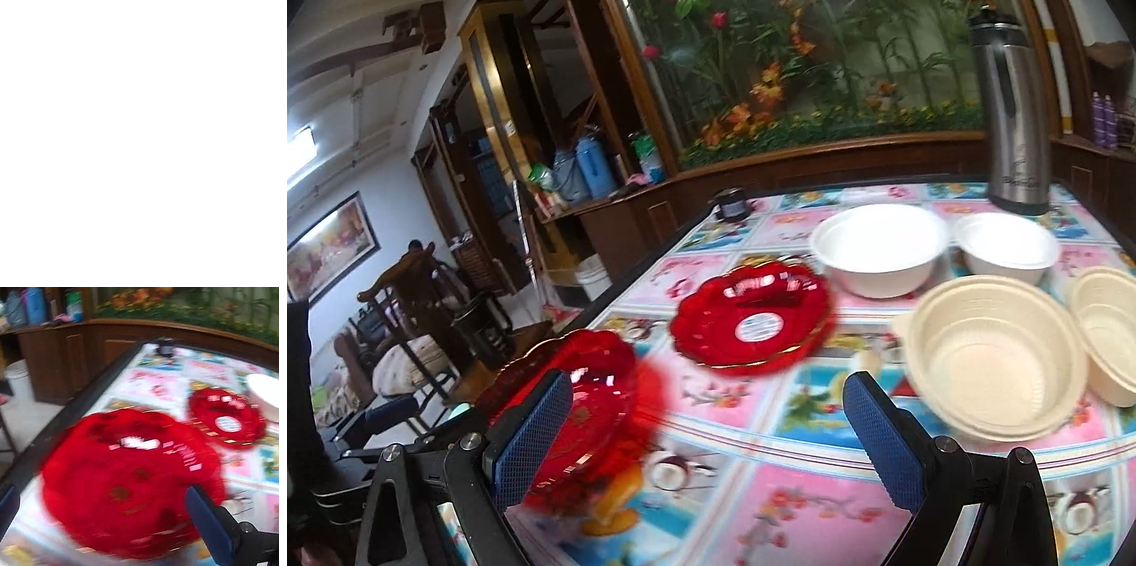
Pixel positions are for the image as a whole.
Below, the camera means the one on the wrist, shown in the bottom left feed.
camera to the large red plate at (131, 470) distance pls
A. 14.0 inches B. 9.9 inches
B
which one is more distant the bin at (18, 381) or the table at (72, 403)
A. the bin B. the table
A
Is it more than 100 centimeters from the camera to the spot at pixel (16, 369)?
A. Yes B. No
A
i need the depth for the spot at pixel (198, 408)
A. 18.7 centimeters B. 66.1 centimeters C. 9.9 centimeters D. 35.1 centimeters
D
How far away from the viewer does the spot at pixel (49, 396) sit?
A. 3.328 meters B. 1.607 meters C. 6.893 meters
B
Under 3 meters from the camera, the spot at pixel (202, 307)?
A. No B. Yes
B
